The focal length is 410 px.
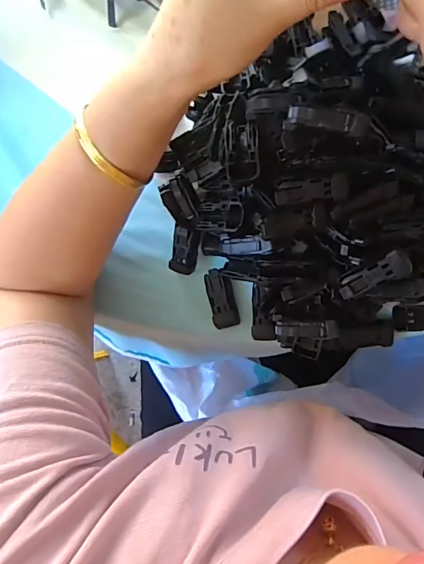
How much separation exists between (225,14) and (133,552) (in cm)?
24.9

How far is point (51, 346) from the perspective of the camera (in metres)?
0.267

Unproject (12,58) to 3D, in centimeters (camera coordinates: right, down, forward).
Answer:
(-18.3, -20.8, 39.8)

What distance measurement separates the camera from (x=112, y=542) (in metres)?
0.191

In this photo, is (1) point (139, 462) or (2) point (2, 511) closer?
(2) point (2, 511)

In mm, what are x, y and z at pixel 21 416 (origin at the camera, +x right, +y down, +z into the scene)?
(-100, 71, 227)

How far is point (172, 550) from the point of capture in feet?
0.642

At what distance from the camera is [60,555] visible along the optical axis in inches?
7.20

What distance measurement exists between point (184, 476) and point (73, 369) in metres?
0.094

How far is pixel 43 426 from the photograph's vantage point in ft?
0.749

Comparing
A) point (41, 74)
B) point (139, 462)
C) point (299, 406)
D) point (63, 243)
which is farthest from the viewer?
point (41, 74)

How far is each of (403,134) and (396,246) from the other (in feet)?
0.256

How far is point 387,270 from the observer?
257 millimetres

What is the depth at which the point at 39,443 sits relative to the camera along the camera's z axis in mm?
223

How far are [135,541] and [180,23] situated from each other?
242 millimetres

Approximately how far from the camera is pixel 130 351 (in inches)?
17.43

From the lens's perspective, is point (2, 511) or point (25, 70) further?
point (25, 70)

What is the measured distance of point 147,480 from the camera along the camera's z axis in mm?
224

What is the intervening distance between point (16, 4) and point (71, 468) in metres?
0.412

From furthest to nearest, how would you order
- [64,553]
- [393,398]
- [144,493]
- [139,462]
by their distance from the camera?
[393,398], [139,462], [144,493], [64,553]

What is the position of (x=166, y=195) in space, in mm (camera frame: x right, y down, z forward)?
(-34, -66, 316)

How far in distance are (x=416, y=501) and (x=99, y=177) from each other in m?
0.271

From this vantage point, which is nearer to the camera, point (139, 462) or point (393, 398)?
point (139, 462)
